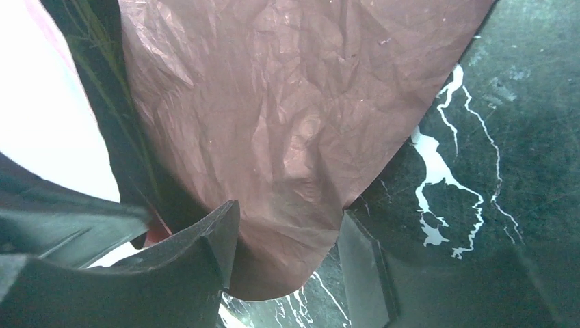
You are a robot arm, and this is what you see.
How far away does the spot at pixel (259, 124) sit from the point where this was shot (inches)?
6.3 in
depth of the spot at pixel (31, 154) relative to the spot at pixel (503, 134), how much more
Measure in inches.
21.7 in
Camera distance of the spot at pixel (167, 203) (inches)?
9.9 in
The spot at pixel (10, 143) or the spot at pixel (339, 310), which one's closer?
the spot at pixel (339, 310)
